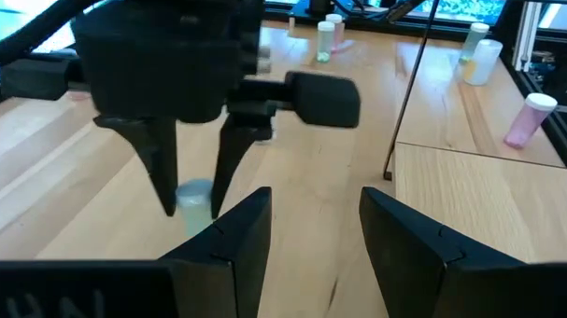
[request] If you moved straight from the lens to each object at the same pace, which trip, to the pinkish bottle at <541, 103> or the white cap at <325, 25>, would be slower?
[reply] The white cap.
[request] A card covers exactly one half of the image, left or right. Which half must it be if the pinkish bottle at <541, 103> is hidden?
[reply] Right.
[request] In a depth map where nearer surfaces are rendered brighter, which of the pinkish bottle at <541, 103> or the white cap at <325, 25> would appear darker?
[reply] The white cap.
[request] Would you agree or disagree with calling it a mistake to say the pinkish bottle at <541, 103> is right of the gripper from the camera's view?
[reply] Disagree.
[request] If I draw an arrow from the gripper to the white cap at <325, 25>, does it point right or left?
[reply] Right.
